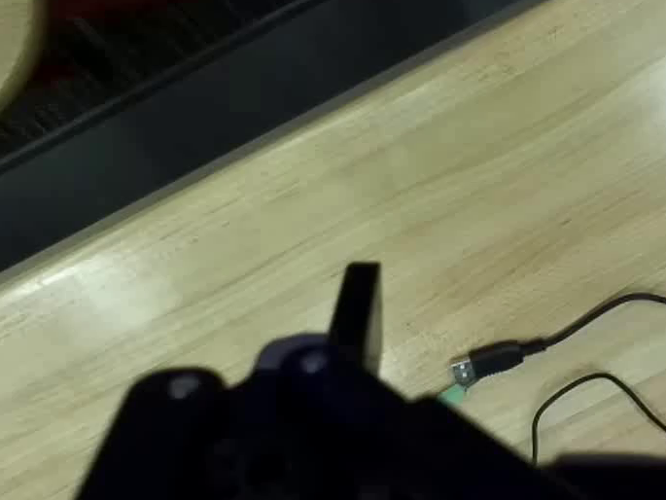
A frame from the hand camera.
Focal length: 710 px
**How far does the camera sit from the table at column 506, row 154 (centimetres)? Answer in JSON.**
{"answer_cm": 36.4}

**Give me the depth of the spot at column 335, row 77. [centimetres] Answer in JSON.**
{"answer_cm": 131.5}

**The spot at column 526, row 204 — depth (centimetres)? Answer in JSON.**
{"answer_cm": 37.6}

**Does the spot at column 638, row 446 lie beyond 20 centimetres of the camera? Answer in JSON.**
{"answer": true}

